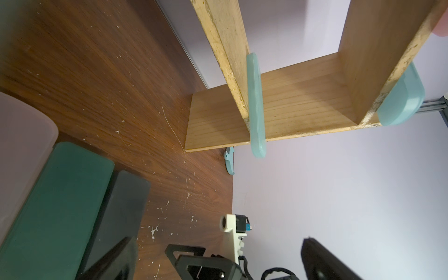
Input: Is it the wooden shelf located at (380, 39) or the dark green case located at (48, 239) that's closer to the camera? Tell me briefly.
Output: The dark green case is closest.
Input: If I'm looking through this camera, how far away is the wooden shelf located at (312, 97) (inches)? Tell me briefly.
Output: Approximately 14.4 in.
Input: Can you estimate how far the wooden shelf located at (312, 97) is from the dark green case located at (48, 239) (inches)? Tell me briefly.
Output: Somewhere around 19.2 in.
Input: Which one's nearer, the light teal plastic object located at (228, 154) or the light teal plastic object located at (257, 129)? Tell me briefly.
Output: The light teal plastic object located at (257, 129) is closer.
